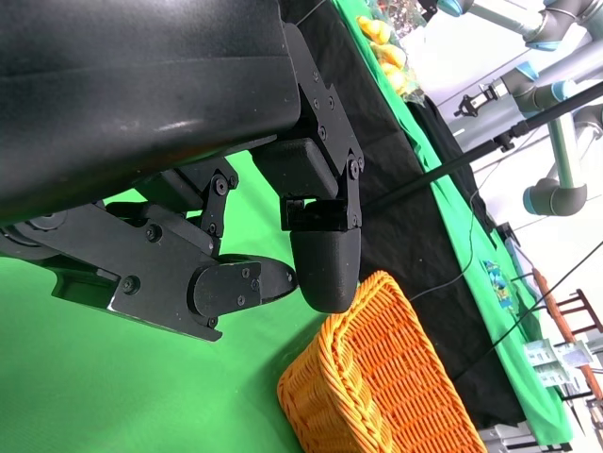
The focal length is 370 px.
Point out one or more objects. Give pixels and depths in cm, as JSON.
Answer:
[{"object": "basket", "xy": [386, 378], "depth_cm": 42.5}]

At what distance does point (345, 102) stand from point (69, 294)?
0.85 meters

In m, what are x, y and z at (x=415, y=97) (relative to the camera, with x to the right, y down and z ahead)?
(0.296, -0.358, 1.021)

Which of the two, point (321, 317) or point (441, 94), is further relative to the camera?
point (441, 94)

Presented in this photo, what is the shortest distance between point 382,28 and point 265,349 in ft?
2.80

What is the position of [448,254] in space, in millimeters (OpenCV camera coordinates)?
(323, 63, 852)

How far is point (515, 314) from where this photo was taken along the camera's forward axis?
923 millimetres

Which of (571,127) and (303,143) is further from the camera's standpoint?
(571,127)

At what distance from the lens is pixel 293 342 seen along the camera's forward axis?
1.167ft

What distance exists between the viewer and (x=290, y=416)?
0.995 ft

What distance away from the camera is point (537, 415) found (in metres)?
0.80

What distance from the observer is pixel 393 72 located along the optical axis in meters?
0.90

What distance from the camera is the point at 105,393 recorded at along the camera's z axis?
209 millimetres

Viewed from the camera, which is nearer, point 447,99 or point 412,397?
point 412,397

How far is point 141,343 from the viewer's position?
0.784 ft

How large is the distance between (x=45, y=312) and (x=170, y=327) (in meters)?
0.16

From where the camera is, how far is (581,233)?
1.64 meters

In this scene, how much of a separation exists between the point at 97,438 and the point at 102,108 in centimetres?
21.3
